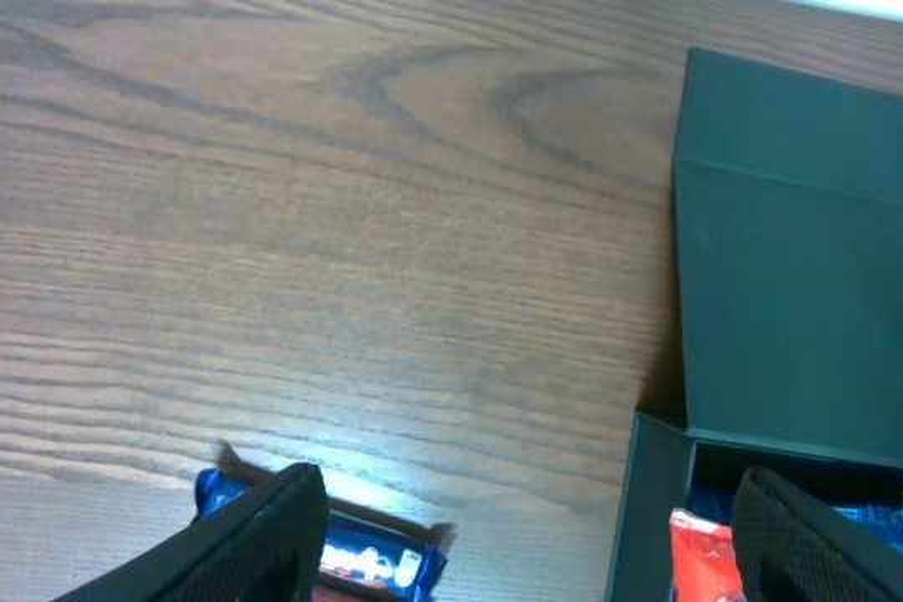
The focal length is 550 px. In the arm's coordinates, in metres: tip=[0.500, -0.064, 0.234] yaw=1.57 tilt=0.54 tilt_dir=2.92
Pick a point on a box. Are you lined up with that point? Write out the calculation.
Box: pixel (835, 385)
Spot straight below the gripper: (471, 383)
Offset right in the image ≈ 0.189 m
Offset up in the image ≈ 0.005 m
Image right, in the arm's axes = (cos(yaw), sin(yaw)) = (cos(1.57), sin(1.57)) = (0.001, 1.000)
Image up, in the arm's axes = (-sin(yaw), cos(yaw)) = (-1.000, 0.001)
Move = offset right · image right + offset up · image up = 0.189 · (0.001, 1.000) + 0.005 · (-1.000, 0.001) = (-0.005, 0.189) m
New position = tip + move = (0.500, -0.064) + (-0.005, 0.189) = (0.495, 0.125) m
Length of the move = √((-0.005)² + 0.189²) = 0.189 m
Lined up (within 0.02 m)? 0.189 ≥ 0.02, so no
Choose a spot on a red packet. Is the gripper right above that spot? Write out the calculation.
Red packet: pixel (701, 542)
Spot straight below the gripper: (471, 383)
Offset right in the image ≈ 0.104 m
Offset up in the image ≈ -0.067 m
Image right, in the arm's axes = (cos(yaw), sin(yaw)) = (cos(1.57), sin(1.57)) = (0.001, 1.000)
Image up, in the arm's axes = (-sin(yaw), cos(yaw)) = (-1.000, 0.001)
Move = offset right · image right + offset up · image up = 0.104 · (0.001, 1.000) + (-0.067) · (-1.000, 0.001) = (0.067, 0.104) m
New position = tip + move = (0.500, -0.064) + (0.067, 0.104) = (0.567, 0.040) m
Length of the move = √(0.067² + 0.104²) = 0.124 m
Lined up (within 0.02 m)? 0.124 ≥ 0.02, so no
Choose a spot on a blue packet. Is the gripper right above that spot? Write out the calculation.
Blue packet: pixel (378, 559)
Spot straight below the gripper: (471, 383)
Offset right in the image ≈ -0.052 m
Offset up in the image ≈ -0.096 m
Image right, in the arm's axes = (cos(yaw), sin(yaw)) = (cos(1.57), sin(1.57)) = (0.001, 1.000)
Image up, in the arm's axes = (-sin(yaw), cos(yaw)) = (-1.000, 0.001)
Move = offset right · image right + offset up · image up = -0.052 · (0.001, 1.000) + (-0.096) · (-1.000, 0.001) = (0.096, -0.052) m
New position = tip + move = (0.500, -0.064) + (0.096, -0.052) = (0.596, -0.116) m
Length of the move = √(0.096² + (-0.052)²) = 0.109 m
Lined up (within 0.02 m)? 0.109 ≥ 0.02, so no
